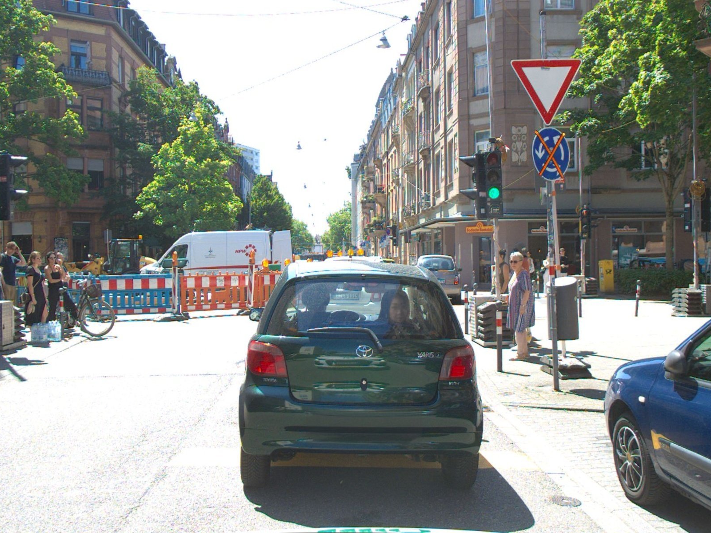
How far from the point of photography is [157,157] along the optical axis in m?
42.2

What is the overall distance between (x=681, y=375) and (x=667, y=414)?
0.24 m

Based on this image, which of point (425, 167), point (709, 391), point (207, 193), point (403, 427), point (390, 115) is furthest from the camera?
point (390, 115)

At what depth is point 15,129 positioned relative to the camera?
126ft

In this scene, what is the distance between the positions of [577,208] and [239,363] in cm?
2105

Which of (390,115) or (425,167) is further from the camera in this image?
(390,115)

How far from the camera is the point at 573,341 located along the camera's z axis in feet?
41.2

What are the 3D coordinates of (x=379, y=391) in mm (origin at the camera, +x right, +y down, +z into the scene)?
(147, 738, 4447)

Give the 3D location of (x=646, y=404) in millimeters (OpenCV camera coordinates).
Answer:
(1808, 819, 4513)

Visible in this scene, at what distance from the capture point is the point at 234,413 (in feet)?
23.5

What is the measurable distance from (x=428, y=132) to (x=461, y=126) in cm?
1049

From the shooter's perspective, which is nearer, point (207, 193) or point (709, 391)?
point (709, 391)

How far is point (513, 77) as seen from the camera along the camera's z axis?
28.6ft

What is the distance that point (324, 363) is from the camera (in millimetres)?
4388

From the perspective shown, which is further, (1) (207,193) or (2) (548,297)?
(1) (207,193)

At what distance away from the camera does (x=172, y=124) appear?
1738 inches

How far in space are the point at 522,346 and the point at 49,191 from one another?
32.1 m

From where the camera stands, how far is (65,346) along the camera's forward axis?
42.6 feet

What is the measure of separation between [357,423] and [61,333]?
11184 mm

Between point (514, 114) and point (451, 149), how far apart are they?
5640 mm

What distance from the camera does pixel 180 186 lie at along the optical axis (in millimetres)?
40023

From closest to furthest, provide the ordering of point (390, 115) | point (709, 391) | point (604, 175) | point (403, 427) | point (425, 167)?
point (709, 391) → point (403, 427) → point (604, 175) → point (425, 167) → point (390, 115)

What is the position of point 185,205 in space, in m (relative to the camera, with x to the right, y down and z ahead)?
(-9.87, -3.34, 41.26)
